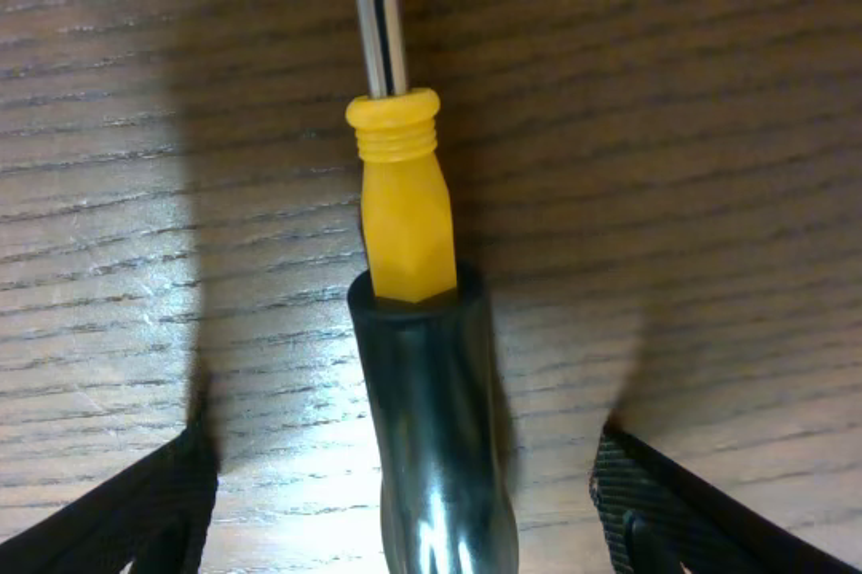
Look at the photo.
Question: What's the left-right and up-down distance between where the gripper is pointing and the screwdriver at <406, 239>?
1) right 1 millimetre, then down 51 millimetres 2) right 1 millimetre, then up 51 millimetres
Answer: 2

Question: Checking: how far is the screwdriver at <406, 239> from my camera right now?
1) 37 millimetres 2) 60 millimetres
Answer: 2

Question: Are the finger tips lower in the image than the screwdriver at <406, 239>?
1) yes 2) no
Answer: 1

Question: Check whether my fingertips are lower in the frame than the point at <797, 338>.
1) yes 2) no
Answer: 1

